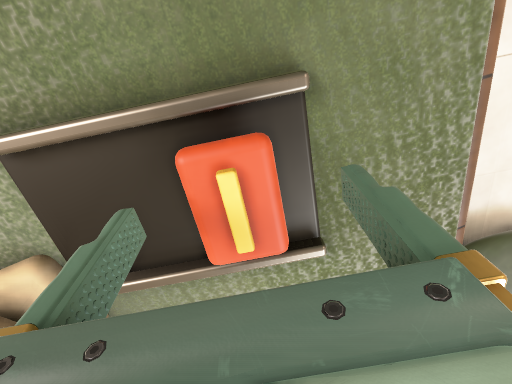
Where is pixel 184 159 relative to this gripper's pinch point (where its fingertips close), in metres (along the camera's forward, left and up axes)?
(0.011, 0.032, 0.025)

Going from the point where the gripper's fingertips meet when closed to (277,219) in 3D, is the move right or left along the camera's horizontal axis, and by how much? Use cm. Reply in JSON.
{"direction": "right", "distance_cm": 2.3}

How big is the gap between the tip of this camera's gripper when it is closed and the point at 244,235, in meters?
0.036

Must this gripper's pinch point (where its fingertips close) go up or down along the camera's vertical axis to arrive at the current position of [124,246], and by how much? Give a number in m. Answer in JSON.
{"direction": "down", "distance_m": 0.020}

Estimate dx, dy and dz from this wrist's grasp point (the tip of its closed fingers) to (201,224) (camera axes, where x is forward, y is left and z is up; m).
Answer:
(0.031, 0.027, -0.015)

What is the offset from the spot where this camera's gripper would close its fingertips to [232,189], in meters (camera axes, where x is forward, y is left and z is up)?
(0.013, 0.005, 0.007)

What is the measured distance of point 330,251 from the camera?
0.818 feet

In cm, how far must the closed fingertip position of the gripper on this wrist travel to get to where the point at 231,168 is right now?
2.4

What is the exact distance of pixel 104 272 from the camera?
0.115 m

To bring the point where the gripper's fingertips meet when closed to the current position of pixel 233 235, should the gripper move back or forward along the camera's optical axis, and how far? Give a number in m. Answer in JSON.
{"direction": "forward", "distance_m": 0.029}

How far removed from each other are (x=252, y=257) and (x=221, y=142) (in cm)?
8.4

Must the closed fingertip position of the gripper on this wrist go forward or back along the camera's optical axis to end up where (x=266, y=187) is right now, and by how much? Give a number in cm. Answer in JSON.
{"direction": "forward", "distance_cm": 2.0}

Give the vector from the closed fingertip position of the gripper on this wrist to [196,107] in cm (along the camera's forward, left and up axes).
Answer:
(1.8, 2.7, 5.7)

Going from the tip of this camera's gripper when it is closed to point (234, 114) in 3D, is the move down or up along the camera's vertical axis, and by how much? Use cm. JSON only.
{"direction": "up", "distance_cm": 5.8}

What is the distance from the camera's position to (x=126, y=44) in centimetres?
16.9

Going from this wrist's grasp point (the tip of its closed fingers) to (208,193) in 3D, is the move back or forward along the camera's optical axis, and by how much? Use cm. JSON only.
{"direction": "forward", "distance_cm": 2.0}

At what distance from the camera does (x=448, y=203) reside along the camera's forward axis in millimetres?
232

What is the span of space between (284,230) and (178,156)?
85mm

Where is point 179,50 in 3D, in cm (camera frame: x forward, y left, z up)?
(17.2, 4.7, 8.7)

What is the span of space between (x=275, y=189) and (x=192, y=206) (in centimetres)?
5.4
